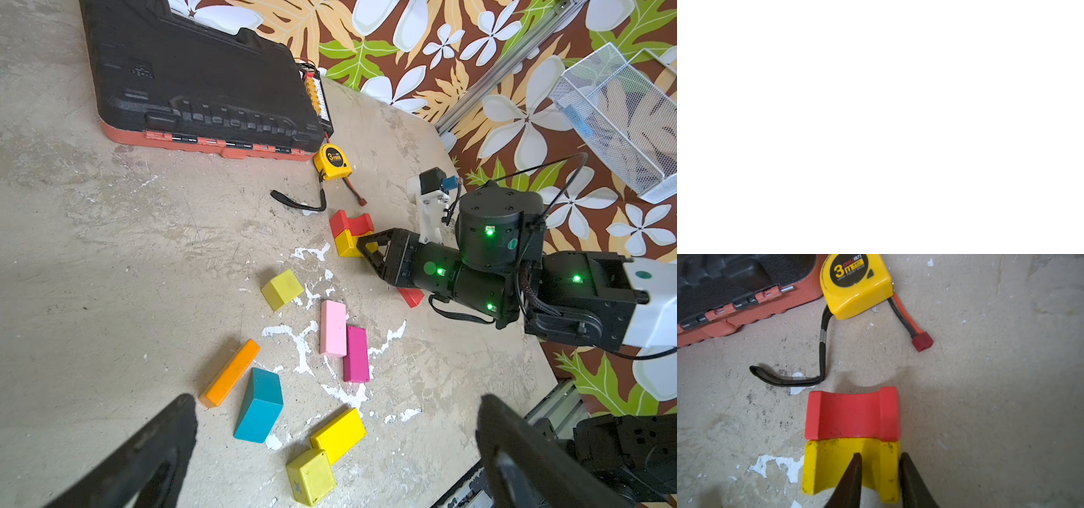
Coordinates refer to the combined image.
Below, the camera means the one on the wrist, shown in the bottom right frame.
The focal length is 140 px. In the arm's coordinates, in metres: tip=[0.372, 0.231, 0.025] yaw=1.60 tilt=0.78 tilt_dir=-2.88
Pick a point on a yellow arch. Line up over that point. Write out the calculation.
Yellow arch: at (831, 465)
Spot straight below the gripper: (878, 461)
Gap right in the image ≈ -0.031 m
Gap up in the image ≈ -0.002 m
Image right, in the arm's axes = (cos(yaw), sin(yaw)) = (cos(1.60), sin(1.60)) = (-0.029, 1.000)
Image up, in the arm's axes = (-sin(yaw), cos(yaw)) = (-1.000, -0.029)
Move = gap right · image right + gap up · image up = -0.031 · (-0.029, 1.000) + (-0.002) · (-1.000, -0.029) = (0.003, -0.031) m
Goal = tip + move = (0.372, 0.231) + (0.003, -0.031) = (0.375, 0.200) m
Length of the move = √(0.003² + (-0.031)²) = 0.031 m
Lined up before moving (within 0.02 m)? 0.031 ≥ 0.02, so no
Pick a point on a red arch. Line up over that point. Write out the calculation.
Red arch: at (853, 416)
Spot straight below the gripper: (878, 461)
Gap right in the image ≈ -0.016 m
Gap up in the image ≈ 0.027 m
Image right, in the arm's axes = (cos(yaw), sin(yaw)) = (cos(1.60), sin(1.60)) = (-0.029, 1.000)
Image up, in the arm's axes = (-sin(yaw), cos(yaw)) = (-1.000, -0.029)
Move = gap right · image right + gap up · image up = -0.016 · (-0.029, 1.000) + 0.027 · (-1.000, -0.029) = (-0.027, -0.017) m
Goal = tip + move = (0.372, 0.231) + (-0.027, -0.017) = (0.345, 0.214) m
Length of the move = √((-0.027)² + (-0.017)²) = 0.032 m
Lined up before moving (within 0.02 m)? 0.032 ≥ 0.02, so no
